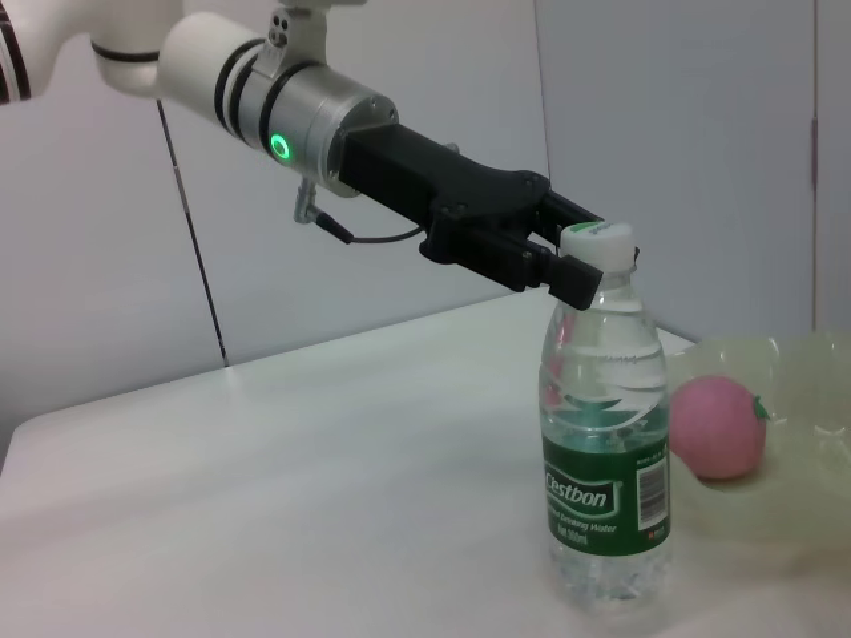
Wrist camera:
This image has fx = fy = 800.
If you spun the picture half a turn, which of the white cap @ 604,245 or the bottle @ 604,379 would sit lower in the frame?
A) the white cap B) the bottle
A
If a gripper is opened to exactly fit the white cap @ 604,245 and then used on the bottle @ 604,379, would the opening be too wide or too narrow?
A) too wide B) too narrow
B
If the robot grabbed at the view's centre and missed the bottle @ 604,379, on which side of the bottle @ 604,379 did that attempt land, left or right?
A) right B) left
B
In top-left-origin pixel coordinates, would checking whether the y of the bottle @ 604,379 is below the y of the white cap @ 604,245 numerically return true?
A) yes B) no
B
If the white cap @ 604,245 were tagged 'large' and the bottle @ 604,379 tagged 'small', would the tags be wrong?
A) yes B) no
A
